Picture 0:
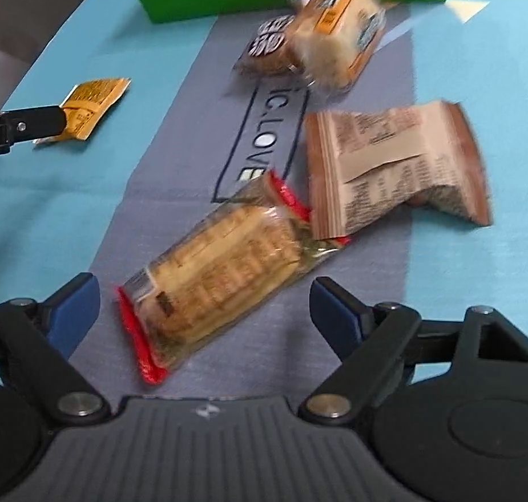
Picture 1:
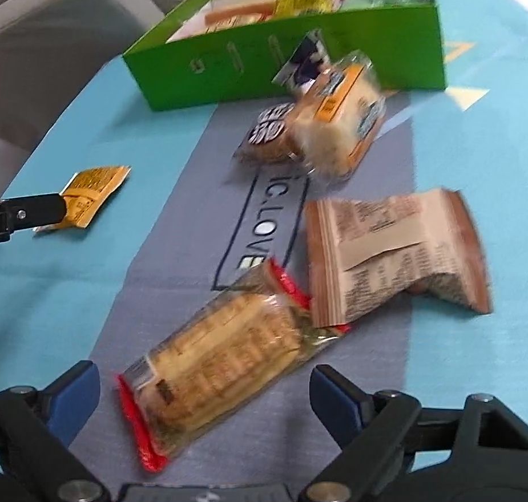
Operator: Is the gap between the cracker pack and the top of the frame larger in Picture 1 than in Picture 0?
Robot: Yes.
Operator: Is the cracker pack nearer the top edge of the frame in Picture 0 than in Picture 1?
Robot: Yes.
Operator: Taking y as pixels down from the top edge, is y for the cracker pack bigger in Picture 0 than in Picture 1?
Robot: No.
